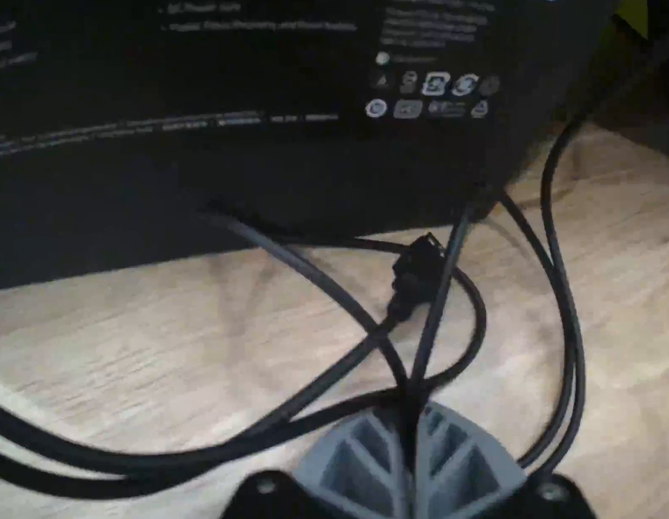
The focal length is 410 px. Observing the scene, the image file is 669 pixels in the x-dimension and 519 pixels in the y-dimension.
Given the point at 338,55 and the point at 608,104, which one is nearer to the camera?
the point at 338,55

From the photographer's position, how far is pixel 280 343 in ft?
0.406

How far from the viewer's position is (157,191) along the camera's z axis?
0.108 meters

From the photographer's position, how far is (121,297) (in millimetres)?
127

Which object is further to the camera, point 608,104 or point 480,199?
point 608,104

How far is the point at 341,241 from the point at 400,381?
0.177ft

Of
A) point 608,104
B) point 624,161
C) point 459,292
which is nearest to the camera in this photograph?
point 459,292

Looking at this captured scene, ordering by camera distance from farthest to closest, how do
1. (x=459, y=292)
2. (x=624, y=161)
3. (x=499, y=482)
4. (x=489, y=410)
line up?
1. (x=624, y=161)
2. (x=459, y=292)
3. (x=489, y=410)
4. (x=499, y=482)

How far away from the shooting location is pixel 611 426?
11.6cm

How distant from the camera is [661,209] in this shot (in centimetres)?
18.0

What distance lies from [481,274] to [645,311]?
0.075 meters

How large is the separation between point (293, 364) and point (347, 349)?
0.017 metres

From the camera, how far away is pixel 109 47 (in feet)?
0.242

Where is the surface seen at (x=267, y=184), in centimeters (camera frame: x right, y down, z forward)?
(-1.8, -2.1, 11.5)

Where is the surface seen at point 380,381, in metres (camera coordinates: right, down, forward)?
(0.013, 0.036, 0.119)

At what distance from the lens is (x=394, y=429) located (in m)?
0.094

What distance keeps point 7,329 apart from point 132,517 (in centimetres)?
6.8

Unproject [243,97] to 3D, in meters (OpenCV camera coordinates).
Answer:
(-0.020, -0.035, 0.090)

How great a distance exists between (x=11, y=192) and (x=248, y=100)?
61 mm

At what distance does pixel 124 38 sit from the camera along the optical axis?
0.073 m

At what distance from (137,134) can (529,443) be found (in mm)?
133

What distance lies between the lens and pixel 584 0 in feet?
0.265
